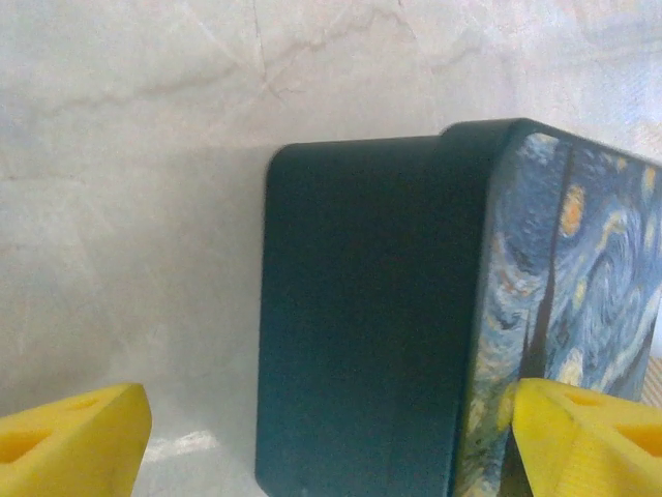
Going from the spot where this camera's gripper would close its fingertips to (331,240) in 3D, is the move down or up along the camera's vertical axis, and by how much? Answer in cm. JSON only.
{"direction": "up", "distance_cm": 3.7}

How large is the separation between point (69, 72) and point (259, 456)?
0.124 metres

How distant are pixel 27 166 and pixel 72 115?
1.5cm

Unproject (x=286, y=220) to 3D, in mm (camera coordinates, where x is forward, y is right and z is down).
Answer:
(117, -11, -9)

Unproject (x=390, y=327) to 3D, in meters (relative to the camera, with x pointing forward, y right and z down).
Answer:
(0.087, 0.014, 0.017)

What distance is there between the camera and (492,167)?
71 mm

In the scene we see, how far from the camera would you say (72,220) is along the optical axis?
0.094 metres

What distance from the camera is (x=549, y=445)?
0.259 feet

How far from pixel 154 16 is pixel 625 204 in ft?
0.453

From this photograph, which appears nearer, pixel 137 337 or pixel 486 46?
pixel 137 337

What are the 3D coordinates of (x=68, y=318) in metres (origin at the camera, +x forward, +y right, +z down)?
(0.096, -0.061, 0.016)

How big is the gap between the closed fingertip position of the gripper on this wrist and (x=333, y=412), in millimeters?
12

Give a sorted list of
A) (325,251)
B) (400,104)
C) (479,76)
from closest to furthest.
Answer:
(325,251), (400,104), (479,76)

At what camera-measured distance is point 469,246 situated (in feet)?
0.240

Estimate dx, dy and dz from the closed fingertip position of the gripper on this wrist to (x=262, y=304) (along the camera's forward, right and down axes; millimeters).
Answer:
(36, -21, -18)

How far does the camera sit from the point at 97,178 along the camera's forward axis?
96 millimetres

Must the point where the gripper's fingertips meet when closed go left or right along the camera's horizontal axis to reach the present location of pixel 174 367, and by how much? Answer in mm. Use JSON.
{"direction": "left", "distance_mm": 44}

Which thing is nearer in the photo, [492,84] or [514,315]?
[514,315]

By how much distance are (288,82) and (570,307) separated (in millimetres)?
102

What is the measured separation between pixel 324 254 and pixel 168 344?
0.051m

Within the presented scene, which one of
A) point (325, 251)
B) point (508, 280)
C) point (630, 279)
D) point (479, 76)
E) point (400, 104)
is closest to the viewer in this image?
point (508, 280)

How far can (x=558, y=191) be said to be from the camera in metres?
0.087

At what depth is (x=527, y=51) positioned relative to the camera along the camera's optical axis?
0.726 feet

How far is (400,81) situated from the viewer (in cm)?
15.9

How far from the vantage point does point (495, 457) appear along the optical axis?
8.8 cm

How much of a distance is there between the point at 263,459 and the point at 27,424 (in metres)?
0.081

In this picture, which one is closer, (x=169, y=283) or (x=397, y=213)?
(x=397, y=213)
